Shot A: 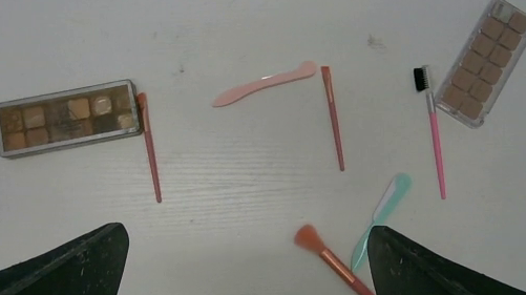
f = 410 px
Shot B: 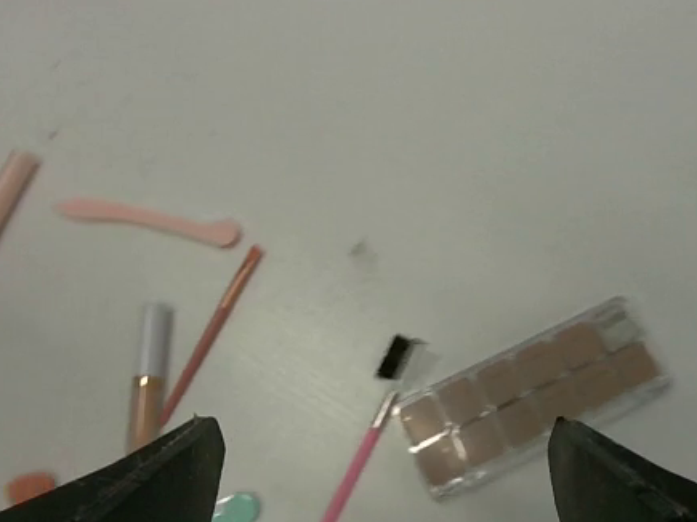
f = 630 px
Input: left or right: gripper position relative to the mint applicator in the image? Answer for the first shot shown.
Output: left
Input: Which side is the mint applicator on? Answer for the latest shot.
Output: left
